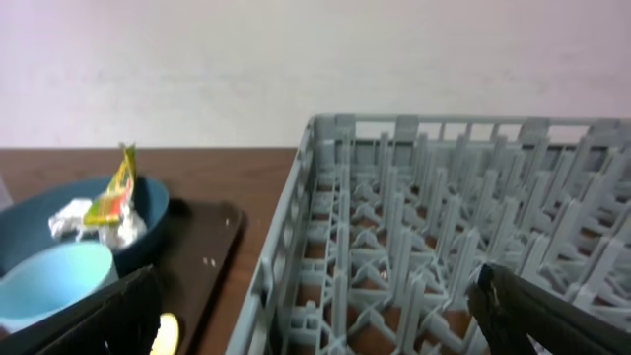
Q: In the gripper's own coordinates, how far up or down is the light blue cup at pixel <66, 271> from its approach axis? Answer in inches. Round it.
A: The up/down move of the end effector in its own frame that lines it up with the light blue cup at pixel <66, 271> is 4 inches down.
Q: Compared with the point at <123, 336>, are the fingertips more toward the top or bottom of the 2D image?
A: The fingertips are closer to the top edge than the point at <123, 336>.
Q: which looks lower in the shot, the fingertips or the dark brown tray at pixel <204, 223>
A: The fingertips are lower in the shot.
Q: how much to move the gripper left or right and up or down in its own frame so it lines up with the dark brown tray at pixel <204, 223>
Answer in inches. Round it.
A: Go 6 inches to the left and 6 inches down.
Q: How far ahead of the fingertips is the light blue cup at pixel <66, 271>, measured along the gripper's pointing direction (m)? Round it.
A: It's 0.14 metres.
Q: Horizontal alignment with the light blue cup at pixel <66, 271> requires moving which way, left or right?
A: Left for the light blue cup at pixel <66, 271>.
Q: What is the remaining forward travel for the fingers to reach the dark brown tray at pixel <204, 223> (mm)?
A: 291 millimetres more.
